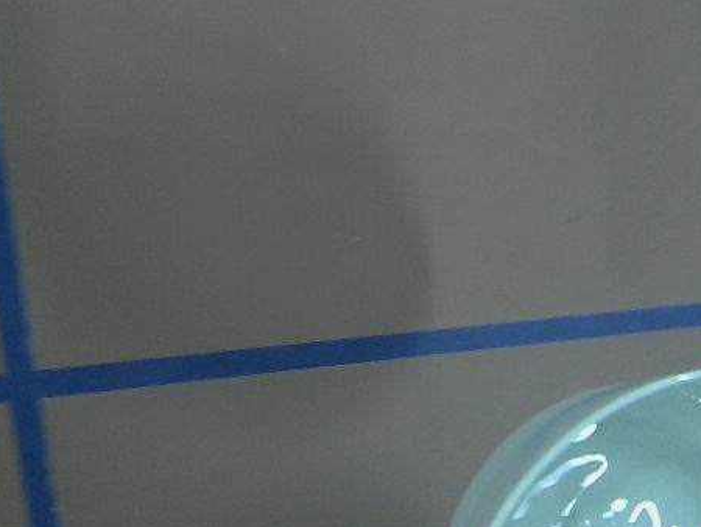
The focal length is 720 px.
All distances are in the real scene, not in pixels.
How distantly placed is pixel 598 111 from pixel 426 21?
77mm

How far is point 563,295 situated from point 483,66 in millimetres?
95

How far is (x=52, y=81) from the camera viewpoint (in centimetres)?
24.6

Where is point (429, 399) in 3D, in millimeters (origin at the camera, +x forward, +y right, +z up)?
(281, 31, -53)

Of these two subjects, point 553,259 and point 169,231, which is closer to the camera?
point 169,231

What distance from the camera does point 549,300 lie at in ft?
0.93

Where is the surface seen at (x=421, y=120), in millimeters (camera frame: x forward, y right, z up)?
(267, 26, 53)

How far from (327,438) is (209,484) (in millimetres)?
46

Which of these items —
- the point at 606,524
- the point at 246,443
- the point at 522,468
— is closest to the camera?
the point at 522,468

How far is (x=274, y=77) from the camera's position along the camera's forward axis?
257 mm

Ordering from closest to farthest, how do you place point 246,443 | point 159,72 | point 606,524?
point 606,524 → point 159,72 → point 246,443

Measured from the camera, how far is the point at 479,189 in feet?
0.90

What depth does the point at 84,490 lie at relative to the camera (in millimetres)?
264

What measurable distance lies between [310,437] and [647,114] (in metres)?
0.18

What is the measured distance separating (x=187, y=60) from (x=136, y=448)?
0.454 feet

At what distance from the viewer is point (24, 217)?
0.25 meters

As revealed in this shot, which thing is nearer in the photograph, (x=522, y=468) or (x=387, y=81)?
(x=522, y=468)

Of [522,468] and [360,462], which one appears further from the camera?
[360,462]

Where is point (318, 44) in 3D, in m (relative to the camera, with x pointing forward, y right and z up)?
(0.258, -0.011, 0.078)

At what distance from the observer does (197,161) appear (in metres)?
0.26

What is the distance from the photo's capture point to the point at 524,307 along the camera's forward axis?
0.28m

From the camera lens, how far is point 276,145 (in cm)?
26.0

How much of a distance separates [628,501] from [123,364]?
0.17m
